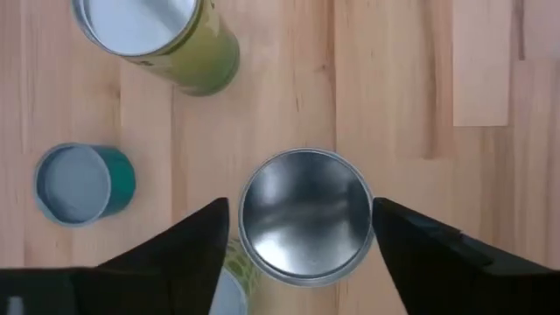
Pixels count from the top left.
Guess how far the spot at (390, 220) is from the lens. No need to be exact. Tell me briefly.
From the viewpoint of this photo, the spot at (390, 220) is 9 centimeters away.
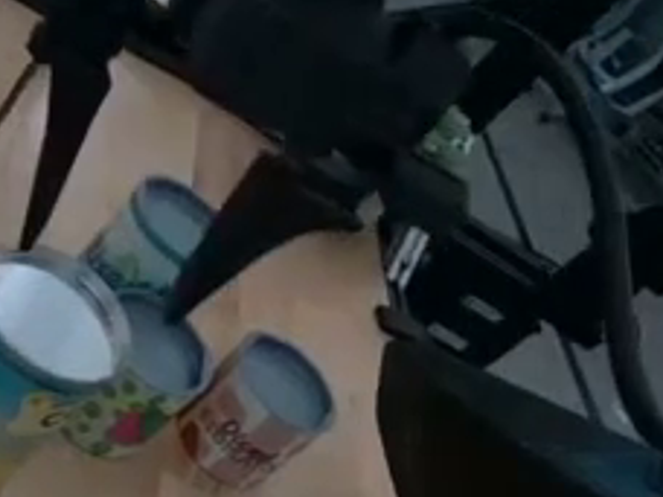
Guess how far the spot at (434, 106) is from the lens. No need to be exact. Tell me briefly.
From the viewpoint of this photo, the spot at (434, 106) is 28 centimeters away.
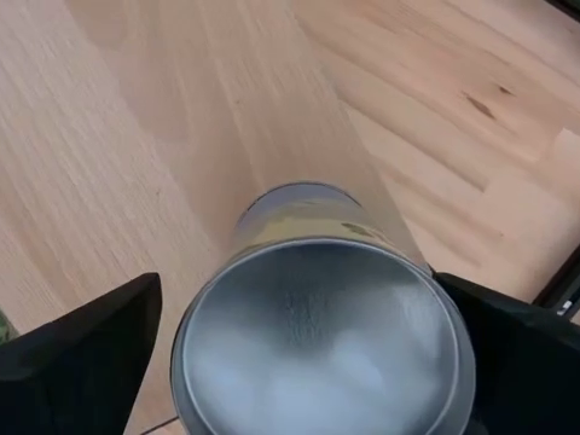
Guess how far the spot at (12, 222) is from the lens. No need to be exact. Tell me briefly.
From the viewpoint of this photo, the spot at (12, 222) is 18 centimeters away.
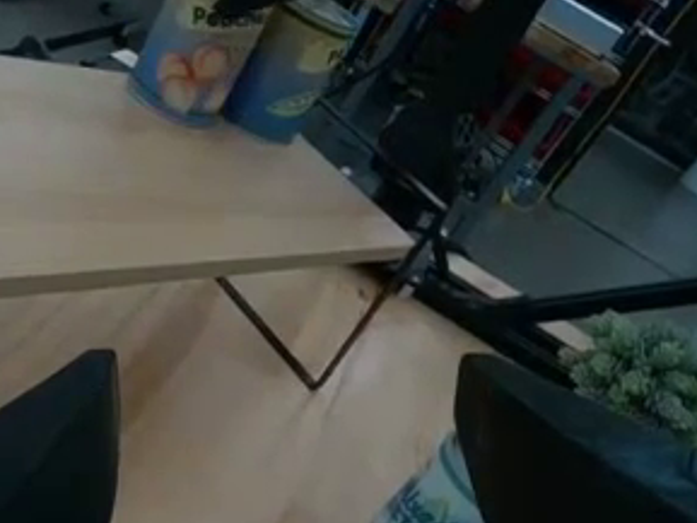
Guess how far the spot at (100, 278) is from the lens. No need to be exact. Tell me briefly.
From the viewpoint of this photo, the spot at (100, 278) is 34 centimeters away.
